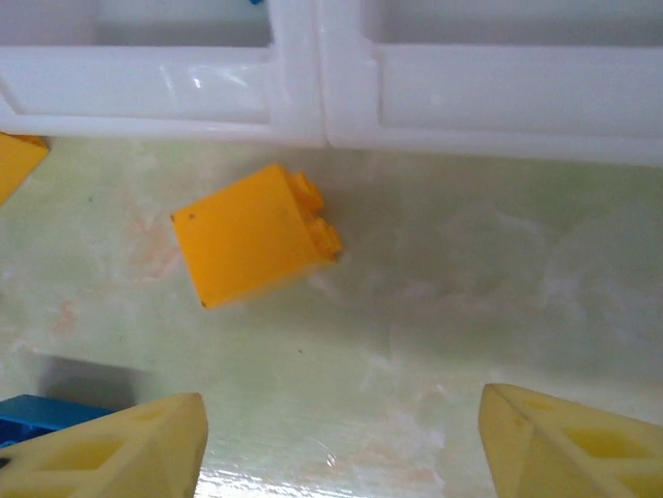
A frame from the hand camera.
The distance from the camera to the blue brick located at [42, 415] is 5.7 inches.
In camera coordinates, the spot at [450, 43] has a depth of 5.5 inches.
The distance from the camera to the spot at [461, 211] is 5.5 inches.
A string stretched from the spot at [490, 433] to the blue brick located at [42, 415] would measure 6.0 inches.
distance from the spot at [250, 412] to the spot at [450, 43] is roughly 5.9 inches
A string stretched from the spot at [605, 271] to the spot at [461, 211] would measure 2.0 inches.
From the viewpoint of this photo, the spot at [605, 271] is 5.1 inches away.
Between the spot at [490, 433] and the spot at [286, 189], the one closer to the camera is the spot at [490, 433].
